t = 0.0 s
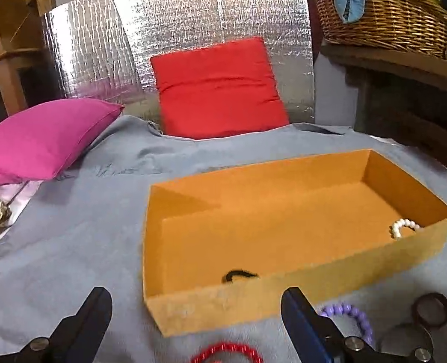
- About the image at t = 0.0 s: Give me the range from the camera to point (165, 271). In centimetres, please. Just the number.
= 28.7
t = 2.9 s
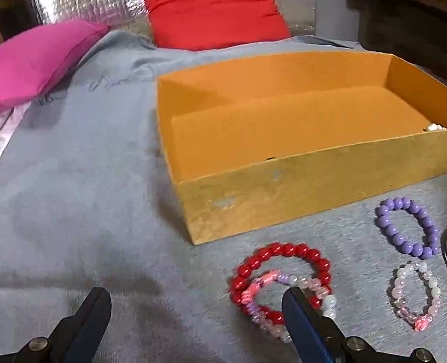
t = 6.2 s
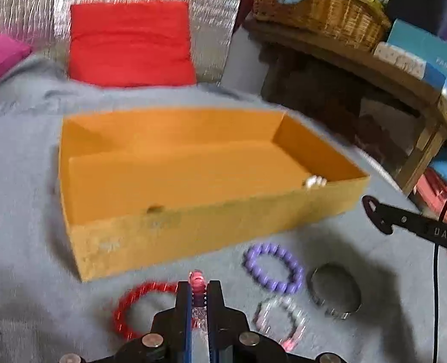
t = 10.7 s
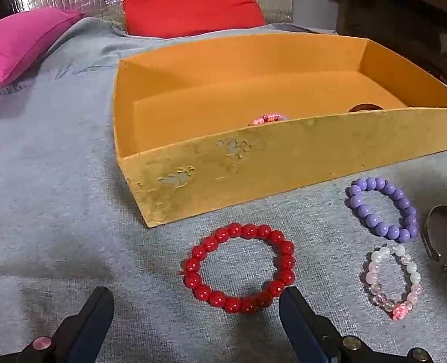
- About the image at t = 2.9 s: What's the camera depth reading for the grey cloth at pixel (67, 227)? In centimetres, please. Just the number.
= 21.6
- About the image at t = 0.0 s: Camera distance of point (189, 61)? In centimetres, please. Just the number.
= 85.0
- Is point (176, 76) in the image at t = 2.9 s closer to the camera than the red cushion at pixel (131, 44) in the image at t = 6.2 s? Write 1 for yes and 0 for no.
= 1
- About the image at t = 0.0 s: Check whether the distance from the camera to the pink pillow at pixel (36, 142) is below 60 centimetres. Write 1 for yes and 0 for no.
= 1
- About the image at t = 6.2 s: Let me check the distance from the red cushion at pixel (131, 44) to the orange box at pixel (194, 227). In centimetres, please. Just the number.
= 73.2
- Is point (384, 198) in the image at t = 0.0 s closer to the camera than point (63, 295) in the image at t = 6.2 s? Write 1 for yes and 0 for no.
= 0
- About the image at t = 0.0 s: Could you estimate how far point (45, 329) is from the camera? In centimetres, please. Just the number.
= 21.2
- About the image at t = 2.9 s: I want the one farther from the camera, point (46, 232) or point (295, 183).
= point (46, 232)
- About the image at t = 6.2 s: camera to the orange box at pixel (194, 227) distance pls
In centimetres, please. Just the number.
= 20.4
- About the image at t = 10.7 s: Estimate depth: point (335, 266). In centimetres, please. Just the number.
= 14.4
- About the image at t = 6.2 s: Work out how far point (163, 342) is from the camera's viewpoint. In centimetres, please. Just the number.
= 6.5
